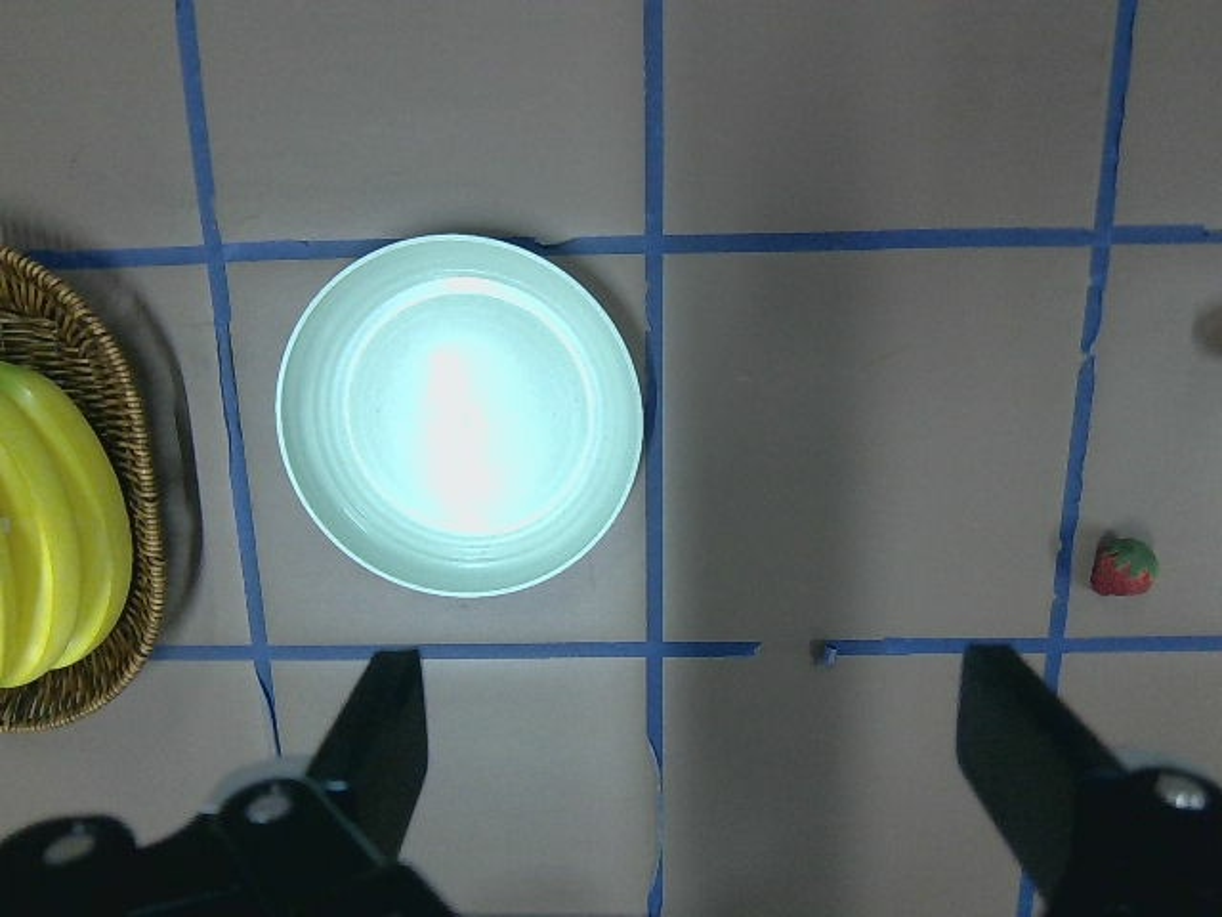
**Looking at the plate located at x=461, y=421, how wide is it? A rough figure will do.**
195 mm

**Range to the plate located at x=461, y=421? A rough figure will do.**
493 mm

